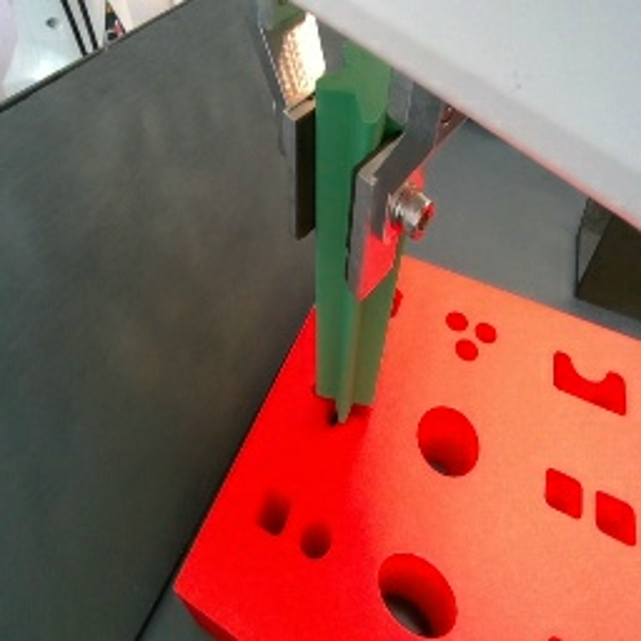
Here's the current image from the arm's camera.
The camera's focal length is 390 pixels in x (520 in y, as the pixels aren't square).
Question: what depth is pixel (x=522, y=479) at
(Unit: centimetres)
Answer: 21.4 cm

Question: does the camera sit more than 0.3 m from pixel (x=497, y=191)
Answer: yes

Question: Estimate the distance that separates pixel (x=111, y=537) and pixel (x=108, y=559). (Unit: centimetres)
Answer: 0.9 cm

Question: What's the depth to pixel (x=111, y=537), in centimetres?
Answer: 21.8 cm

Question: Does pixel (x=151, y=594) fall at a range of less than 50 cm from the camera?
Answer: yes

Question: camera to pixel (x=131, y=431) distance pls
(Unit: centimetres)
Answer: 23.3 cm

